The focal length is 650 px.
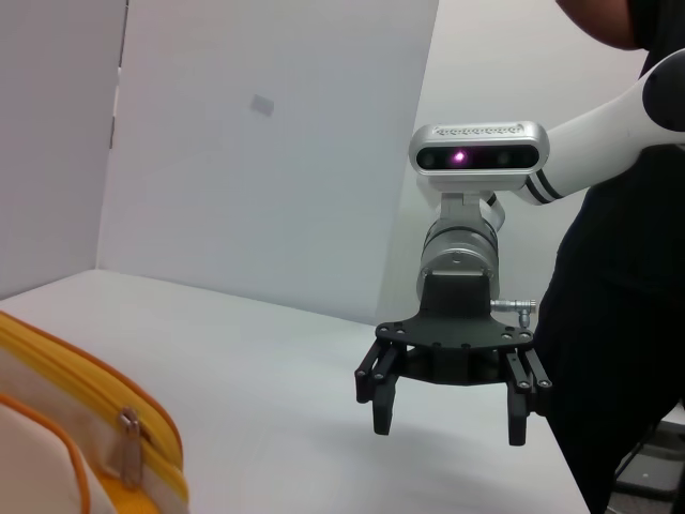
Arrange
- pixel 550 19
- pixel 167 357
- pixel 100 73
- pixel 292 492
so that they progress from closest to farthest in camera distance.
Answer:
pixel 292 492 → pixel 167 357 → pixel 100 73 → pixel 550 19

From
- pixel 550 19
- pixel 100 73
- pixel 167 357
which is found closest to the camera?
pixel 167 357

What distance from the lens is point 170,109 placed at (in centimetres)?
90.0

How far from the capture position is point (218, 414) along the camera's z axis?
56.1cm

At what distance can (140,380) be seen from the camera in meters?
0.60

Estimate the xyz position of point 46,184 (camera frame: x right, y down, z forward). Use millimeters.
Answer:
(-347, -91, 791)

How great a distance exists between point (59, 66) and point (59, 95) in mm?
33

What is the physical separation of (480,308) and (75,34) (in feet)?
1.99

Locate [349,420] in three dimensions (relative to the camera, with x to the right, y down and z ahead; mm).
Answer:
(13, 147, 599)

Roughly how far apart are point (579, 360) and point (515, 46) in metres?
0.94

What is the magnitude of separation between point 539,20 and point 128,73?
1055 millimetres

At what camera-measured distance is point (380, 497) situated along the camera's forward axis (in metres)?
0.48

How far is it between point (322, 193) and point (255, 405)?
1.238ft

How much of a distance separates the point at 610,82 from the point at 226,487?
144.7cm

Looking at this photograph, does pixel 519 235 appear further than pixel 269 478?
Yes

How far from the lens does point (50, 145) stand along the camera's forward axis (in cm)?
78.2

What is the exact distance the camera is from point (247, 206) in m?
0.91

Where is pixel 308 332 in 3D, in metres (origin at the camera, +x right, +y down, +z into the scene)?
(-0.034, 0.092, 0.829)

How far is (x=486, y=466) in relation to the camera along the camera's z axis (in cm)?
55.9

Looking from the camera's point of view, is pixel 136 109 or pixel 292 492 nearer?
pixel 292 492

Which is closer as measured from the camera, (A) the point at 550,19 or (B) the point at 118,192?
(B) the point at 118,192

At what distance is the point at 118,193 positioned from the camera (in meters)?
0.93

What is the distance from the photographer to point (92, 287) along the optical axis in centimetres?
84.9
